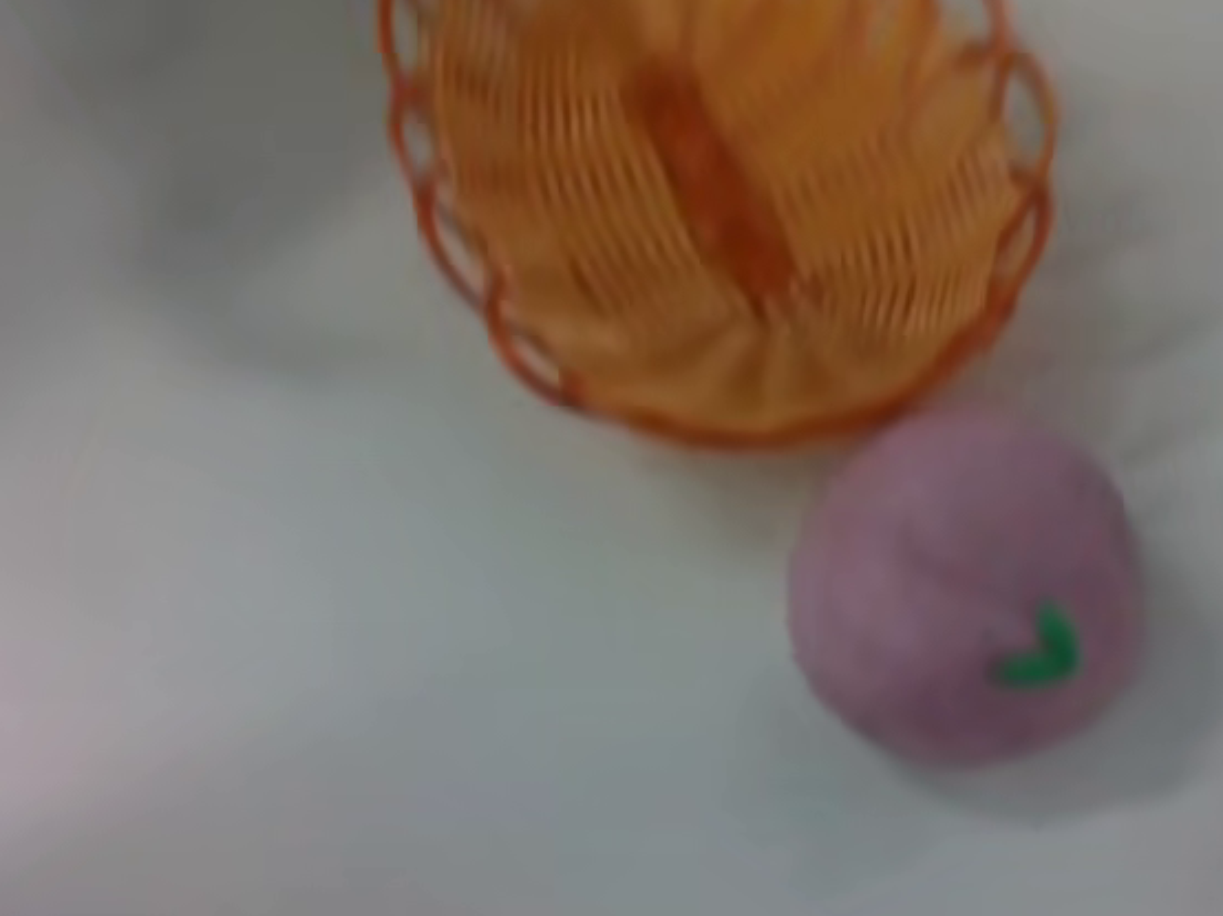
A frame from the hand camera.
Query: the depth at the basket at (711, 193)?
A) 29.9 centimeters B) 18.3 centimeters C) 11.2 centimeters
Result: A) 29.9 centimeters
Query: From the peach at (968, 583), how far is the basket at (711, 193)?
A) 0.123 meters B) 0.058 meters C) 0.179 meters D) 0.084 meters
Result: A) 0.123 meters
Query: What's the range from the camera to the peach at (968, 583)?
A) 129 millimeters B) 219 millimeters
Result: B) 219 millimeters
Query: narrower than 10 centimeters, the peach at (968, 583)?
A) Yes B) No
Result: A) Yes
